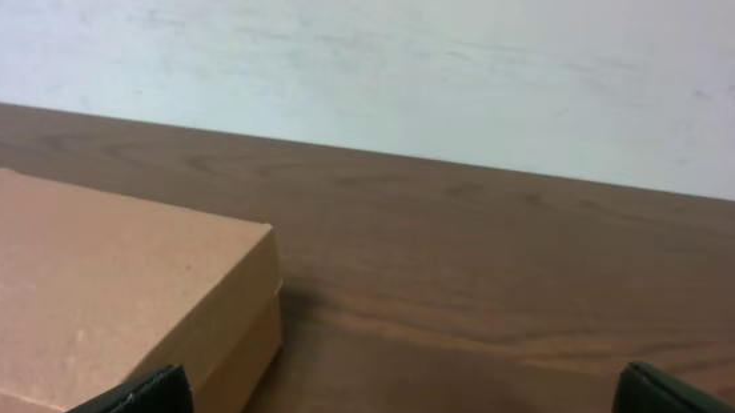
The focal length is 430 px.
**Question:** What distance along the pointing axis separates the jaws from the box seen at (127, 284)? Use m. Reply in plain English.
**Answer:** The forward offset of the box seen at (127, 284) from the gripper's fingertips along the gripper's axis is 0.095m.

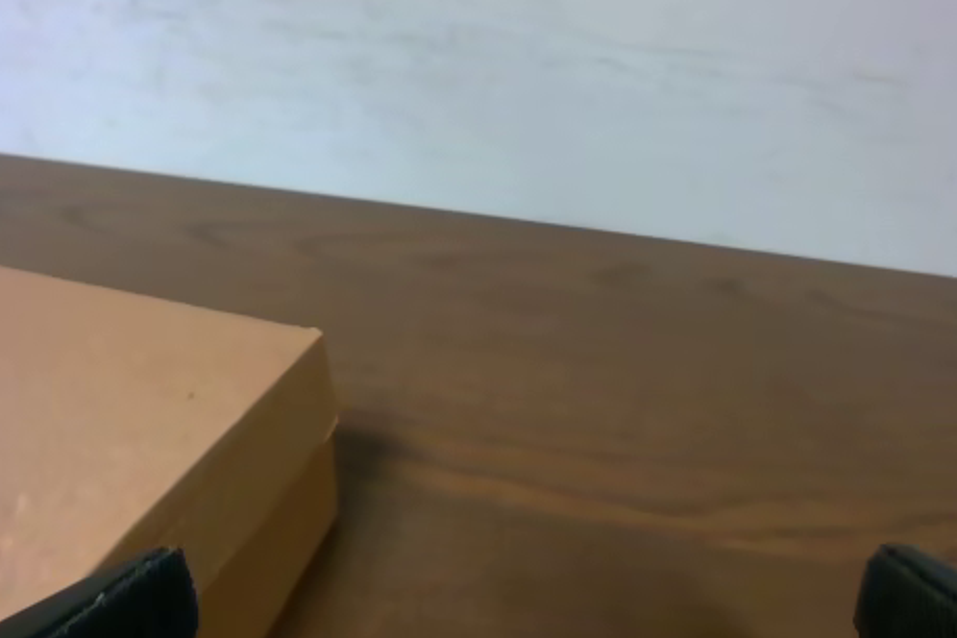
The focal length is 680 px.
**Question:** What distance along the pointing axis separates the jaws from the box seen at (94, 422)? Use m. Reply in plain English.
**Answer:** The forward offset of the box seen at (94, 422) from the gripper's fingertips along the gripper's axis is 0.096m.

